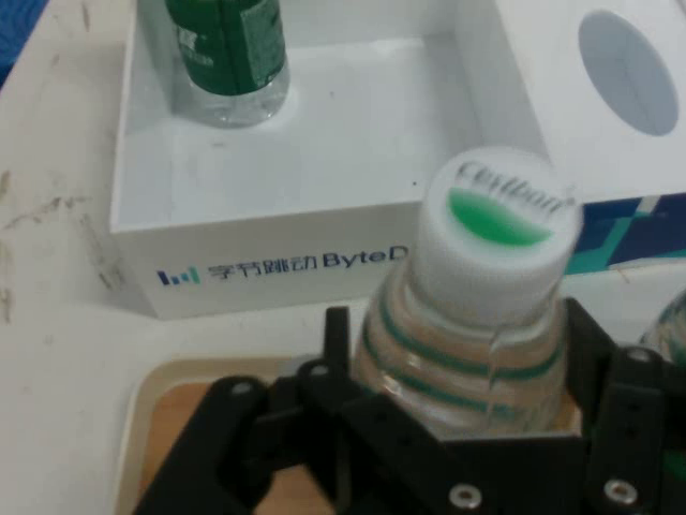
1. How far is the point at (332, 186) from me, looking through this camera? In mm, please.
From the viewpoint of this photo, the point at (332, 186) is 377 mm away.
2. How do the point at (606, 161) and the point at (78, 109) compare, which is closer to the camera?
Comparing the point at (606, 161) with the point at (78, 109), the nearer to the camera is the point at (606, 161).
3. Which is the more distant of the point at (3, 243) and the point at (196, 248)?
In this photo, of the point at (3, 243) and the point at (196, 248), the more distant one is the point at (3, 243).
4. Find the distance between the point at (61, 215) and the camera. In mm, please.
By my estimate, the point at (61, 215) is 375 mm from the camera.
5. Are the camera and the point at (161, 392) separated by more than 500 mm? Answer yes or no.
No.
6. How far off is the point at (161, 392) from the point at (78, 109)? In mm, please.
The distance from the point at (78, 109) to the point at (161, 392) is 212 mm.
7. Please determine how far apart the point at (61, 215) and the point at (332, 186) are. In mm, please.
In the real scene, the point at (61, 215) and the point at (332, 186) are separated by 156 mm, point to point.
